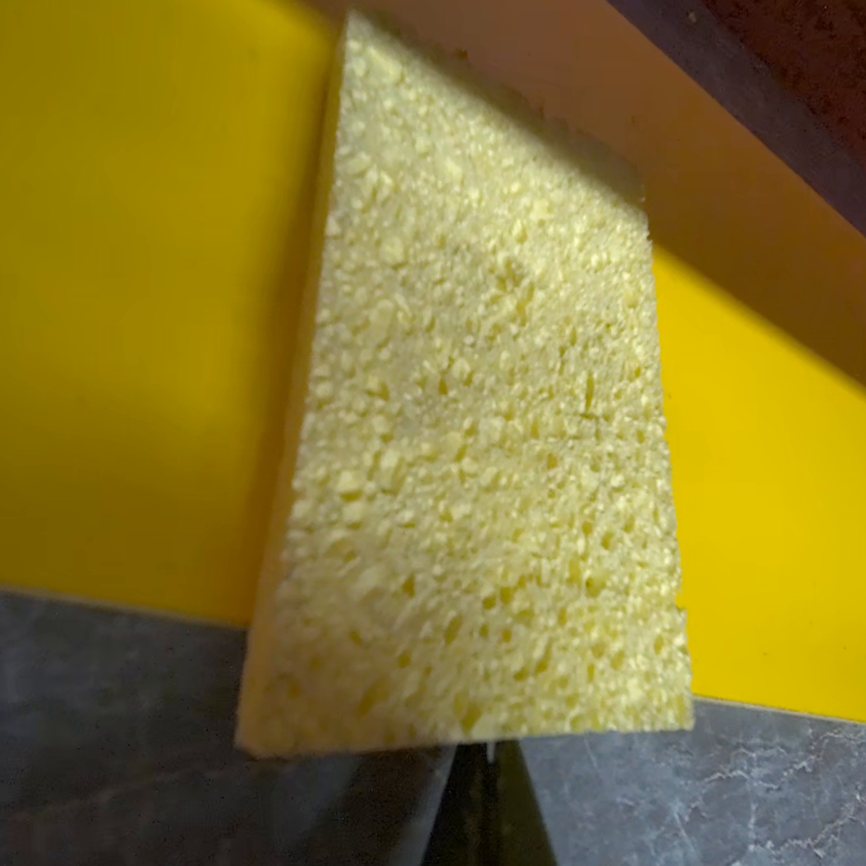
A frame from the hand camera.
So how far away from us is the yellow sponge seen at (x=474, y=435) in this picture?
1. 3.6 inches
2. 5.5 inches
1
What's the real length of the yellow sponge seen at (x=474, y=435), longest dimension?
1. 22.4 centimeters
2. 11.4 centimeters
2
